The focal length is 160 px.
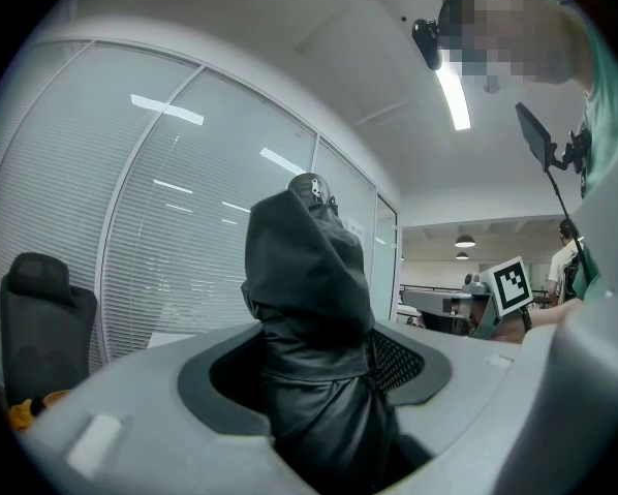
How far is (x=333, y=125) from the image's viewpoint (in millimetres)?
1489

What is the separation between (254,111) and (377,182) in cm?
188.2

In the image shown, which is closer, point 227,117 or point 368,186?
point 227,117

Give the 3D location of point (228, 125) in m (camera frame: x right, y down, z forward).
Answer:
(-0.521, -0.778, 0.789)

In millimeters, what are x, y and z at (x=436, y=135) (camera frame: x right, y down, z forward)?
(1973, -1757, 1676)

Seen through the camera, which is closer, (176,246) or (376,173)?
(176,246)

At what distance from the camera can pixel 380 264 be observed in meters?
2.147

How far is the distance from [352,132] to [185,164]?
1.988 m

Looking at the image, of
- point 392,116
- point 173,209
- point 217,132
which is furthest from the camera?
point 392,116

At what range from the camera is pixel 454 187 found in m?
2.106

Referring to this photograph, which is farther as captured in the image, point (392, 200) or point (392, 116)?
point (392, 200)

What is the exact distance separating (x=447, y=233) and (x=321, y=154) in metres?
5.318

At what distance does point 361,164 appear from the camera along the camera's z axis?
1.821 meters

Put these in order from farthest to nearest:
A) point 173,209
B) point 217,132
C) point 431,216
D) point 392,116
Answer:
point 431,216
point 392,116
point 217,132
point 173,209

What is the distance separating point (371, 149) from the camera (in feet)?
6.830

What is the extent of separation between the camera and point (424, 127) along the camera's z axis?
165.3 cm

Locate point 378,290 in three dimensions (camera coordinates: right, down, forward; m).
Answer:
(0.999, 0.629, 2.076)

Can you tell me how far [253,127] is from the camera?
90.3 cm

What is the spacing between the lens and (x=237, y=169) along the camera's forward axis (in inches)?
33.29

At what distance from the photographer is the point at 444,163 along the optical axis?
206.3 centimetres

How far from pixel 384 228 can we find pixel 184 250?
2.489 metres

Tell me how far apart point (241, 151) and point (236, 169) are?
0.141 meters

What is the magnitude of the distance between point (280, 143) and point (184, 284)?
1127 mm
